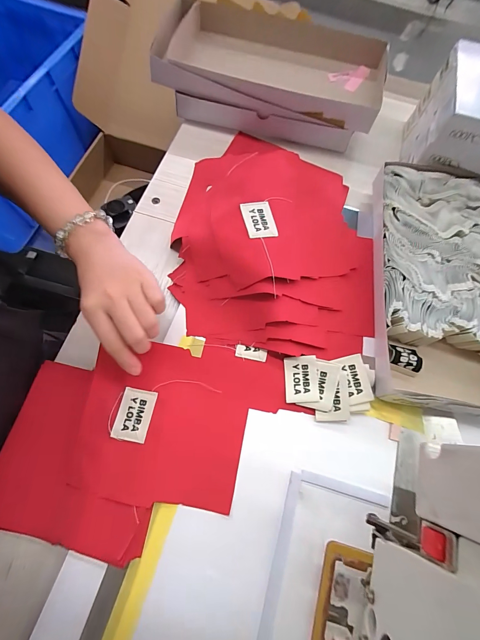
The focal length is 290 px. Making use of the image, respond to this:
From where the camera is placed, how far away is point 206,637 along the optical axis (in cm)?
24.6

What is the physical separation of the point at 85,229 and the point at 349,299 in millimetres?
300

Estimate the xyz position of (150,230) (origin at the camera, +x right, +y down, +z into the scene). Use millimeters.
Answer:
(-125, -124, 402)

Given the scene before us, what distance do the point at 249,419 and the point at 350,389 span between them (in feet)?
0.363

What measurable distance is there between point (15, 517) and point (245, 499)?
22.5 centimetres

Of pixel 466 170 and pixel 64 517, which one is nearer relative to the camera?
pixel 64 517

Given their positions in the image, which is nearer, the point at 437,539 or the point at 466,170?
the point at 437,539

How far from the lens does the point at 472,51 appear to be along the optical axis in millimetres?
395

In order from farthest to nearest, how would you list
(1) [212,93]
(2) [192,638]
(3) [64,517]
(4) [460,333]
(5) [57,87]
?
(5) [57,87] → (1) [212,93] → (4) [460,333] → (3) [64,517] → (2) [192,638]

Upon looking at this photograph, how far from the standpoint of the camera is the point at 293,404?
1.017 feet

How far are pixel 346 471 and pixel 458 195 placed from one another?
1.240 ft

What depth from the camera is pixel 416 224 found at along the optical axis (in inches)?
14.35

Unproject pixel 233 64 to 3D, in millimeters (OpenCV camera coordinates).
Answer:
(-11, -434, 494)

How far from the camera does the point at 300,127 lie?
45.1cm

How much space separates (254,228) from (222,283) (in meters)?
0.071

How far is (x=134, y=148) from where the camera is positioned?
686 millimetres

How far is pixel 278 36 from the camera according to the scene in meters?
0.475

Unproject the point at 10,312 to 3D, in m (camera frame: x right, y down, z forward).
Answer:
(-0.200, -0.006, 0.252)

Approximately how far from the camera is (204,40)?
480mm

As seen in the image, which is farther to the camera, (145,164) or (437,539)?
(145,164)

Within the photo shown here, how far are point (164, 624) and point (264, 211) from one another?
410 millimetres

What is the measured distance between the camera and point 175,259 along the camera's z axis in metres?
0.395

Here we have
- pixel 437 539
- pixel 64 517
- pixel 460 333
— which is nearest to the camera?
pixel 437 539
